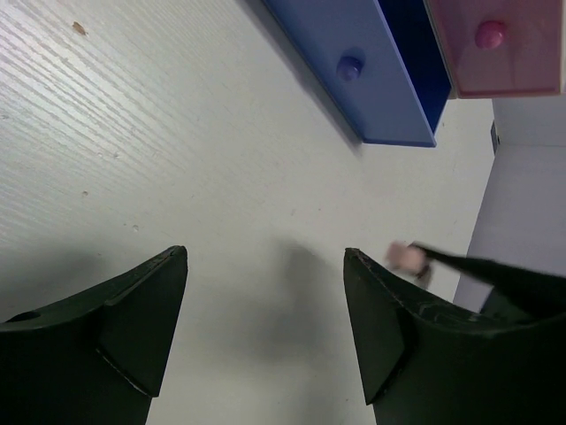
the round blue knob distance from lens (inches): 10.4
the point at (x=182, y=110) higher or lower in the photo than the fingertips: higher
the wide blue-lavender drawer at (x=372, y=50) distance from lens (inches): 9.8
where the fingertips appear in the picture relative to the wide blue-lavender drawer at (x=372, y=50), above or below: below
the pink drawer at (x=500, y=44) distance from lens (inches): 10.3
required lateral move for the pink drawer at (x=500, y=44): right
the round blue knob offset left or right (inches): right: 2.3
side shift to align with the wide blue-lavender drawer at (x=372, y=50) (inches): right: 2.9
